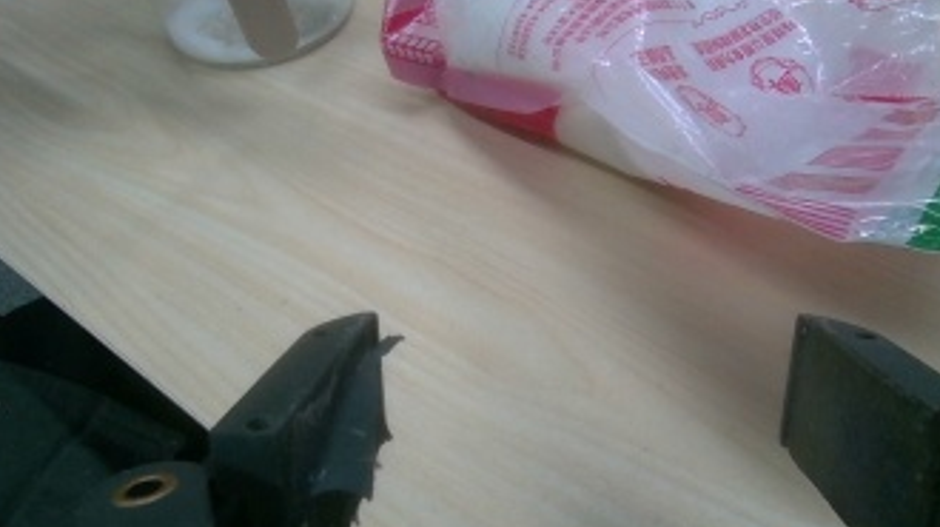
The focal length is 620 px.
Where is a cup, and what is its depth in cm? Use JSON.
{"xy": [249, 15], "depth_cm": 23.8}
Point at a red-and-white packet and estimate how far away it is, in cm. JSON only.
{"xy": [747, 38], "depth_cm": 17.2}
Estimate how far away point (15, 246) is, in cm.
20.7
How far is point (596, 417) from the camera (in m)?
0.16
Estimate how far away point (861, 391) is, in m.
0.08
